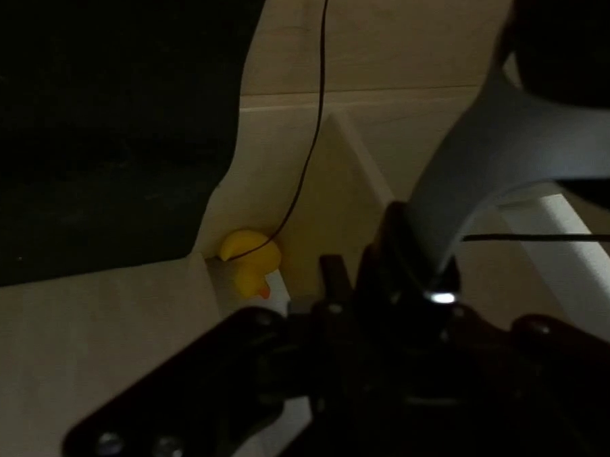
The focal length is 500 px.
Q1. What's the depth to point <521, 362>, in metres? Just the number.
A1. 0.100

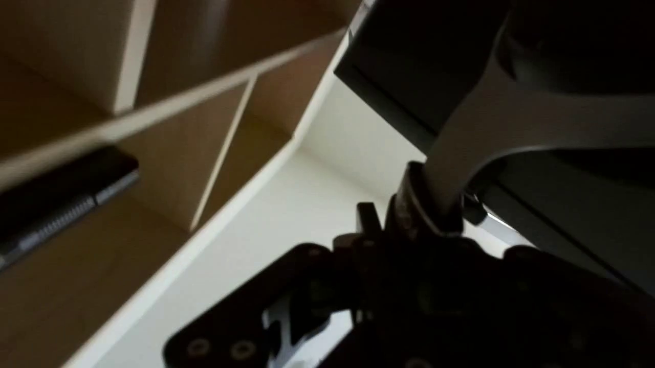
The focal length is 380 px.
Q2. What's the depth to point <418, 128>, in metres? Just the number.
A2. 0.647

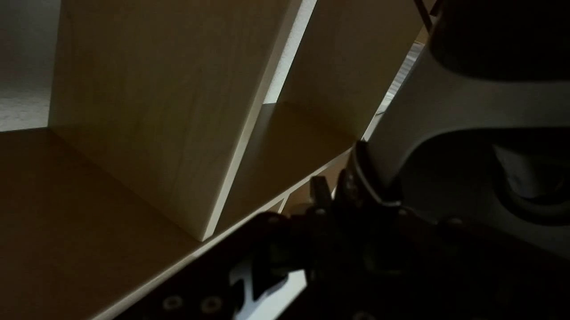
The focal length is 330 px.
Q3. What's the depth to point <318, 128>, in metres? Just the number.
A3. 0.746

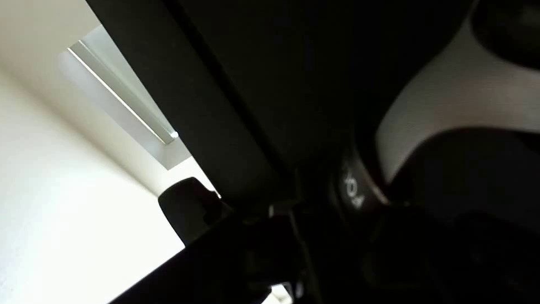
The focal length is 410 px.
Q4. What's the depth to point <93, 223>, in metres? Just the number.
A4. 2.676

